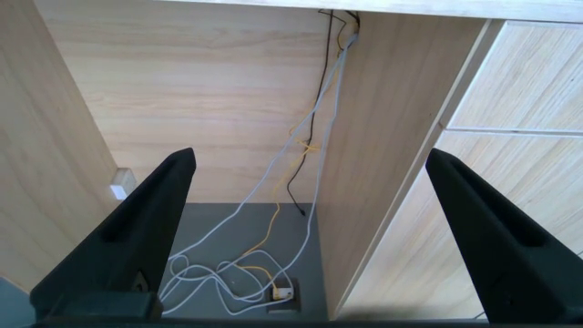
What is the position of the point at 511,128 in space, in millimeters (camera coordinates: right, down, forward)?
(239, -50, 336)

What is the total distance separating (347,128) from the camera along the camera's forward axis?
729 millimetres

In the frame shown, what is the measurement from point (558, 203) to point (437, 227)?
0.17m

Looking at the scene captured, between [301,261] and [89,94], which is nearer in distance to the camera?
[89,94]

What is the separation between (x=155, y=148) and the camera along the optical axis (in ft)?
3.13

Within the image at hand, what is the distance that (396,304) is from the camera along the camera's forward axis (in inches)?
29.43

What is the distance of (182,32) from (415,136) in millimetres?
581

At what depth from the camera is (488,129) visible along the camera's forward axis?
33.5 cm

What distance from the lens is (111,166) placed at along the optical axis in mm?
947

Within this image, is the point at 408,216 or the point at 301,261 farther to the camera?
the point at 301,261

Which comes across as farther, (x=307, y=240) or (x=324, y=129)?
(x=307, y=240)

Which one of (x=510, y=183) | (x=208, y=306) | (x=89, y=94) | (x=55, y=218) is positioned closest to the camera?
(x=510, y=183)

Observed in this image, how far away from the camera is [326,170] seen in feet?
3.16

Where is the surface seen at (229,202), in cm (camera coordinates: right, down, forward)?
(-24.2, 11.0, 115.1)

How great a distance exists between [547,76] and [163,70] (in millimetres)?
761

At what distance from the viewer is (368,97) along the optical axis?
592 millimetres

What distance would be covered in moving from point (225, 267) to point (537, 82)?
93.3 centimetres

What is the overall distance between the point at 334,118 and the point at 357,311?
1.665 feet

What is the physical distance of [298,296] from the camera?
963 mm

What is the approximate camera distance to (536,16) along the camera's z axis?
24.8 cm

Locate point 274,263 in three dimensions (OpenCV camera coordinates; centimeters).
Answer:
(-6.2, 29.9, 101.6)

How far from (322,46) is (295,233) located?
628 mm

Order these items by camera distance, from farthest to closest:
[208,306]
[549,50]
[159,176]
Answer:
[208,306], [549,50], [159,176]
